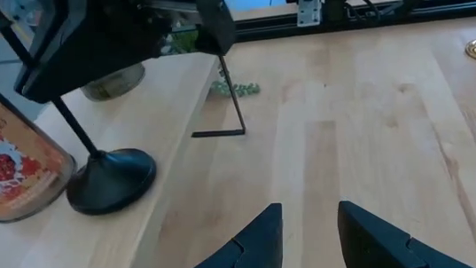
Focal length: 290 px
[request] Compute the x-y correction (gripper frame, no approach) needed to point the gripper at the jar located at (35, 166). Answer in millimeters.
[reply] 201 to the left, 23 down
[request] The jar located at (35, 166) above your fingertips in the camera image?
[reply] yes
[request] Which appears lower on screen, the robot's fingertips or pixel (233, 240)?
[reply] pixel (233, 240)
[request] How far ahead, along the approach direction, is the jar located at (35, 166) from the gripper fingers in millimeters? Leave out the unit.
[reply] 108
